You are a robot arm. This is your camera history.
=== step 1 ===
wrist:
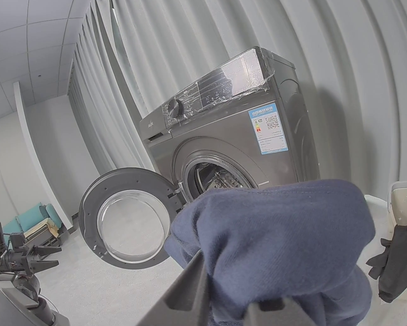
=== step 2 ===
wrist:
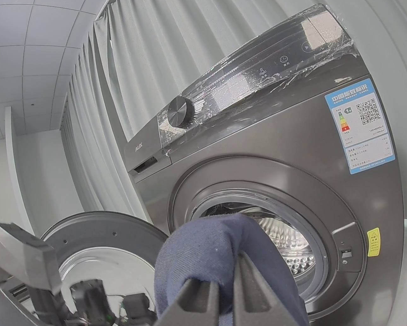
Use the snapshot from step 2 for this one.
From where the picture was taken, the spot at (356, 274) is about 0.17 metres away.
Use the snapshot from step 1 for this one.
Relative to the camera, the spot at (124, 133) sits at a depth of 1.84 metres.
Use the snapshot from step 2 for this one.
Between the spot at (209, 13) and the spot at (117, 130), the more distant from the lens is the spot at (117, 130).
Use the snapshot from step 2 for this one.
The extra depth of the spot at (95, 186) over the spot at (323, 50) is 2.05 metres.
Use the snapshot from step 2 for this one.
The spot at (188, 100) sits 0.29 metres from the camera.
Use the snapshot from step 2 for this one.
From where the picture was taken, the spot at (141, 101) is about 1.24 metres away.
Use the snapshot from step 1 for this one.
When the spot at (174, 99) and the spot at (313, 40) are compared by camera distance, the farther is the spot at (313, 40).
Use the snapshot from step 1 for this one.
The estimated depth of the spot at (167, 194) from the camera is 0.67 metres.
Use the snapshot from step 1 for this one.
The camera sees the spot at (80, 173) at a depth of 3.78 metres.
